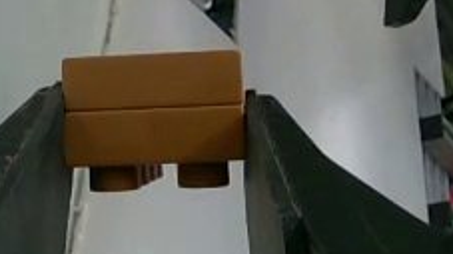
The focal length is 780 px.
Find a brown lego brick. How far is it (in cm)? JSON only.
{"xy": [170, 81], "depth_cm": 13.7}
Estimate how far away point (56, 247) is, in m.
0.127
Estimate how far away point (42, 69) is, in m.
0.423
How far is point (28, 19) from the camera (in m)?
0.425
